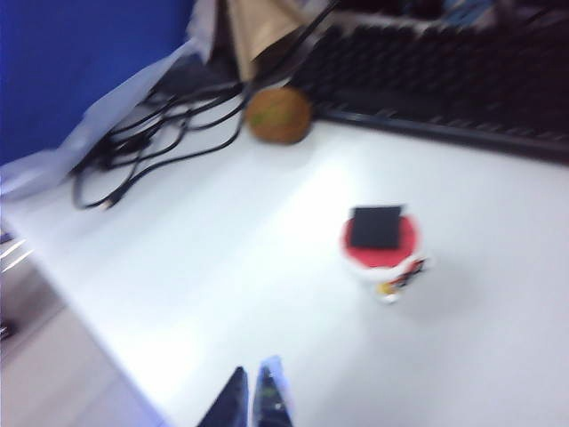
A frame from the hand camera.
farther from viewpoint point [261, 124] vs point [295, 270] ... point [261, 124]
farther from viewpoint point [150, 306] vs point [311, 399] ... point [150, 306]
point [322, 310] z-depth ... 301 millimetres
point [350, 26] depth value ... 515 millimetres
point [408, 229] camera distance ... 270 millimetres
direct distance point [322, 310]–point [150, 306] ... 148 millimetres
